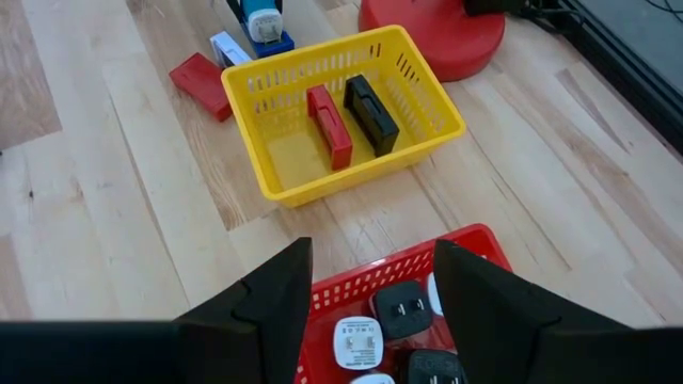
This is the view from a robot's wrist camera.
Does going left move the gripper toward the red block at 329,126? (Y/N)
Y

What's the vertical direction in the image for the gripper to retreat from the red block at 329,126?
down

Does 0.1 m of forward motion overshoot the red block at 329,126, in terms of where the gripper's fingertips end up? (Y/N)
N

So if the arm pushes the gripper 0.39 m forward, do the fingertips end up past the black block at 370,111 or not? (Y/N)
Y

